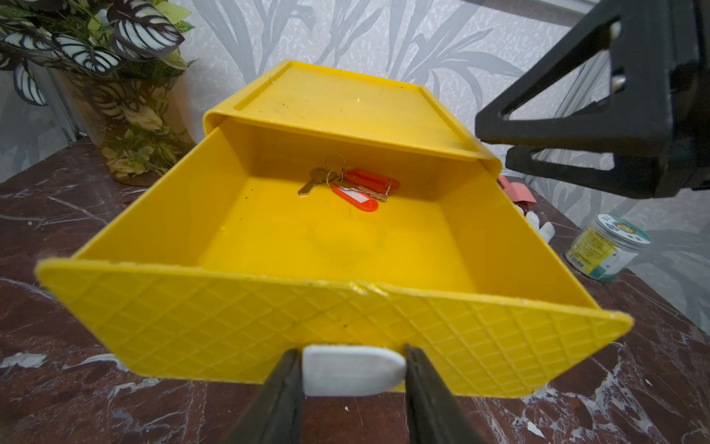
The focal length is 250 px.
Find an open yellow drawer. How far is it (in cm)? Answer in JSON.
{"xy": [269, 308], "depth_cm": 7.9}
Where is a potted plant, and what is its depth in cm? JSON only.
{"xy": [97, 58], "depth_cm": 28.9}
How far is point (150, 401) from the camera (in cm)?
22.0
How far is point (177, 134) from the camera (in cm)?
44.2
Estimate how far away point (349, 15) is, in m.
0.519
